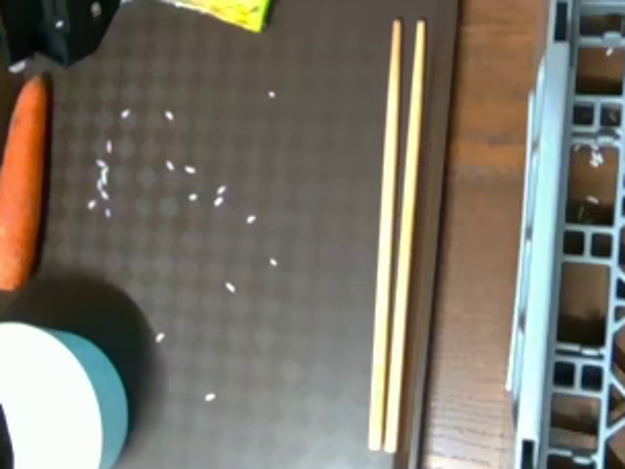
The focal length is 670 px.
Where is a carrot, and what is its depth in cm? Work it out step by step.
Position in the image: (17, 207)
Opposite edges: (2, 290), (38, 76)
Apparent size = sqrt((38 - 2)**2 + (290 - 76)**2) = 217 px
Actual size ~ 13.7 cm
Distance from the camera = focal length * actual size / apparent size = 670 * 13.7 / 217 = 42.3 cm
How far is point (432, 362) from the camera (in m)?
0.369
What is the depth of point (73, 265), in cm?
42.6
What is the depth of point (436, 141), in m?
0.373
